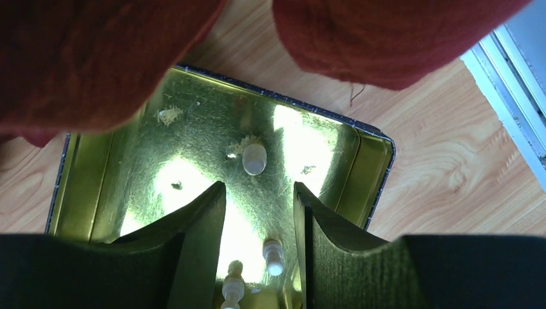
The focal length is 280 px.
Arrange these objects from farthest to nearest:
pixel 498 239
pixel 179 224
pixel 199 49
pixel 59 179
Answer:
pixel 199 49 > pixel 59 179 > pixel 179 224 > pixel 498 239

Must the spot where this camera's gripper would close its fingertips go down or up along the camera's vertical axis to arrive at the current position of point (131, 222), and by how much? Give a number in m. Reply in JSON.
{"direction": "down", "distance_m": 0.032}

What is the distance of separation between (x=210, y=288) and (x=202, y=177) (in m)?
0.103

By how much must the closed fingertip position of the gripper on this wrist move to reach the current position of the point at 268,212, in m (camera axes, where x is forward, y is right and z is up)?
(0.058, 0.004, -0.025)

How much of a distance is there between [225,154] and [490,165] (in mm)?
202

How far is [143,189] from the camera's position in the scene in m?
0.200

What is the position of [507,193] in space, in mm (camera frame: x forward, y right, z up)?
(215, 186, -32)

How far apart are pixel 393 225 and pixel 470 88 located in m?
0.117

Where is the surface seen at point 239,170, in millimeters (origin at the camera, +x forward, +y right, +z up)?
(201, -22, -13)

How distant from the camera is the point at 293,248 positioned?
0.696ft

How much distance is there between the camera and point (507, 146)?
0.685 feet

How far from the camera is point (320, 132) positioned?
198 mm

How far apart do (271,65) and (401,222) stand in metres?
0.155

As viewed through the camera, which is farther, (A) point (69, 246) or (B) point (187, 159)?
(B) point (187, 159)

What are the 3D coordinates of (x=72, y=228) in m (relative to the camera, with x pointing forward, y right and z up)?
(0.177, -0.128, -0.049)

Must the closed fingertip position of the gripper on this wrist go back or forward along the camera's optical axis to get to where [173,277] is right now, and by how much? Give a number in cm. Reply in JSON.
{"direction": "back", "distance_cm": 8.2}

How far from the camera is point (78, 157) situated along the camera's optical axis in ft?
0.514

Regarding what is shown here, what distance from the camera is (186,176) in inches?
7.86

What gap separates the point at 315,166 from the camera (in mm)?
202

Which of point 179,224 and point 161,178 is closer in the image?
point 179,224

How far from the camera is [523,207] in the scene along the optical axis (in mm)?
217

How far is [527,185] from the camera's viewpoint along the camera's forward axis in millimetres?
214

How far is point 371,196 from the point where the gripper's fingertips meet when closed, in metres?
0.065

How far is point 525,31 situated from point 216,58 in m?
0.226

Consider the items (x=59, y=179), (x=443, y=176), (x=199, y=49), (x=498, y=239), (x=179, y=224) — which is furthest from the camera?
(x=443, y=176)

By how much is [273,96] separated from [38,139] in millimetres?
155

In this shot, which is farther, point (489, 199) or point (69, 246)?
point (489, 199)
